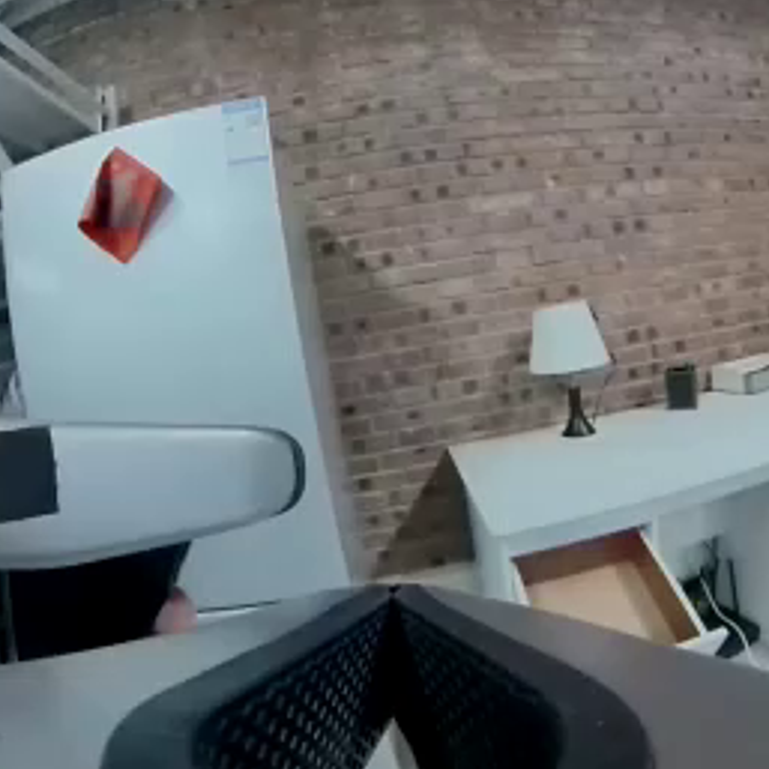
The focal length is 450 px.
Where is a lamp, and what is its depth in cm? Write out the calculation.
Position in the image: (570, 345)
Edges: (531, 368), (605, 368)
Size in pixels = 605 − 531 = 74 px
True size ≈ 19.4 cm
Depth = focal length × true size / size in pixels = 450 × 19.4 / 74 = 118.0 cm
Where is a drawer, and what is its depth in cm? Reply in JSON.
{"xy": [608, 578], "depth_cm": 86.2}
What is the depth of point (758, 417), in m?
1.008
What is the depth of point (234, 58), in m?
1.214
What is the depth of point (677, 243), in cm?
135.3
